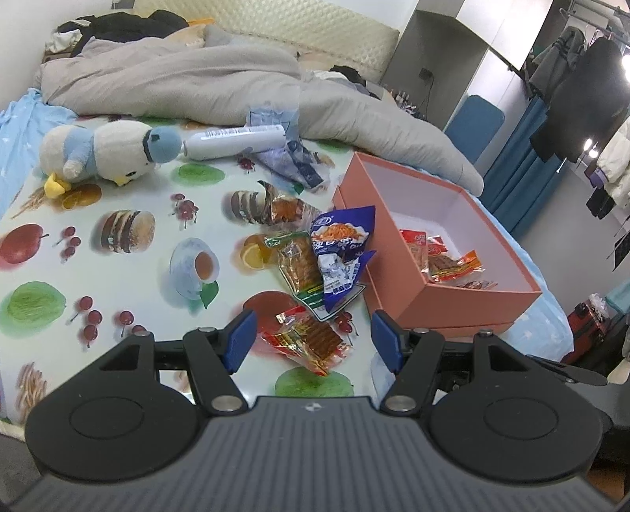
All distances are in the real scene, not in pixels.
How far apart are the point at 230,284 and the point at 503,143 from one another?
2585 mm

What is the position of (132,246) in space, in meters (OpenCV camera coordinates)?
(-0.256, -0.002, 0.359)

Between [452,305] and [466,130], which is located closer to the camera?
[452,305]

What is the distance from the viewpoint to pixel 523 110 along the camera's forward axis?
5.924 feet

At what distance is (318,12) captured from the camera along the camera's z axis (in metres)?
1.470

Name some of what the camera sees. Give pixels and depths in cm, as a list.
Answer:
- red biscuit packet [309,340]: 33.9 cm
- green cracker packet [297,264]: 42.0 cm
- pink box [402,271]: 36.2 cm
- white bottle [234,141]: 56.3 cm
- blue chip bag [341,256]: 44.3 cm
- penguin plush [106,155]: 36.3 cm

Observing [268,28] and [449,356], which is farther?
[268,28]

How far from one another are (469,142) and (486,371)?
6.608 feet

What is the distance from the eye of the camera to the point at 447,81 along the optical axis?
1.771 m

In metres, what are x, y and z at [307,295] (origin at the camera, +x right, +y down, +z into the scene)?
(-0.009, 0.065, 0.399)

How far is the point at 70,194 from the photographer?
371 mm

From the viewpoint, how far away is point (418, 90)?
1.992 metres

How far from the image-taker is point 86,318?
0.833 feet

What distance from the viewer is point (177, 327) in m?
0.302

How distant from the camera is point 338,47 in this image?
5.473ft

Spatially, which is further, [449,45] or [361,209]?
[449,45]

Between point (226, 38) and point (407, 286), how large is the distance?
1.108m

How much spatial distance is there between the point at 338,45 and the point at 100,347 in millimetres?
2093
